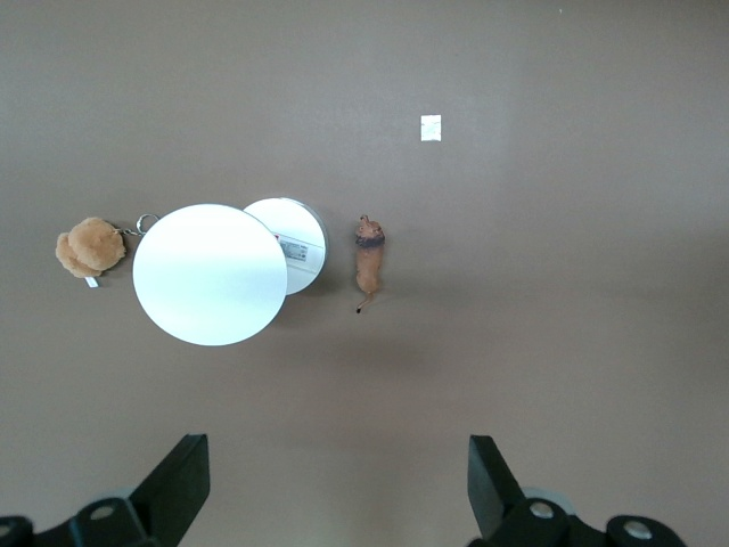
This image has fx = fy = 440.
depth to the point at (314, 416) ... 24 in
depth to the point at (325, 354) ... 23 in
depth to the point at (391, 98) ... 21 in
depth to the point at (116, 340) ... 23 in
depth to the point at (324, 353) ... 23 in
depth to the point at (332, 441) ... 24 in
